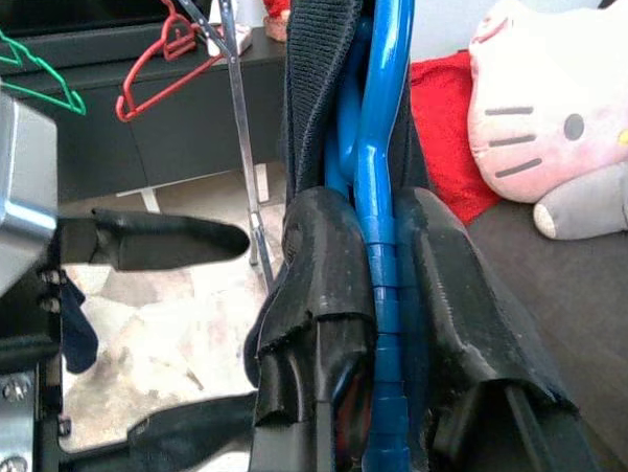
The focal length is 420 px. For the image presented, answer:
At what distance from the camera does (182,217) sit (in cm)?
16.5

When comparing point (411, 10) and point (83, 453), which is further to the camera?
point (83, 453)

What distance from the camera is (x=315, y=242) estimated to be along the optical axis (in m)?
0.072

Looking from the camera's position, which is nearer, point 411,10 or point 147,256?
point 411,10

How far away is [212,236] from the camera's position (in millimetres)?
175

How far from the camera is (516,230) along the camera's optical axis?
27.60 inches

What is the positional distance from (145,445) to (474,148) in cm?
67.1

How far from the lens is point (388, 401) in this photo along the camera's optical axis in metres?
0.073

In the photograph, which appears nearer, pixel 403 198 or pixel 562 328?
pixel 403 198

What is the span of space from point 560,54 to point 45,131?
0.747 metres

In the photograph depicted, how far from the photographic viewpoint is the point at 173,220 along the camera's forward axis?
0.161m

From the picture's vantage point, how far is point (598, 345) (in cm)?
57.5

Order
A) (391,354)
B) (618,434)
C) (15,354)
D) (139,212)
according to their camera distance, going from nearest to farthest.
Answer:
1. (391,354)
2. (15,354)
3. (139,212)
4. (618,434)

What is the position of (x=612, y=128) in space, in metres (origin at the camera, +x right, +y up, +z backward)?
(0.458, 0.165, -0.641)

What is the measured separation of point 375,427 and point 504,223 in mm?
720

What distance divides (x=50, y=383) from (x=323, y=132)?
107 millimetres

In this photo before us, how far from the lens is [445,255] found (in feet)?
0.217

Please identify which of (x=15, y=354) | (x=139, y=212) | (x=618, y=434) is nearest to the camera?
(x=15, y=354)

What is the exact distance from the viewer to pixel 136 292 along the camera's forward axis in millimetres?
1243

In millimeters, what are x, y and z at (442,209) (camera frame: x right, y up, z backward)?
(24, 5, -80)

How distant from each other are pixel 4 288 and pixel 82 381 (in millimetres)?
1115

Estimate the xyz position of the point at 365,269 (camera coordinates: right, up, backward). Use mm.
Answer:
(8, -5, -68)

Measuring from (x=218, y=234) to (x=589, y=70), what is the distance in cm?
70.0
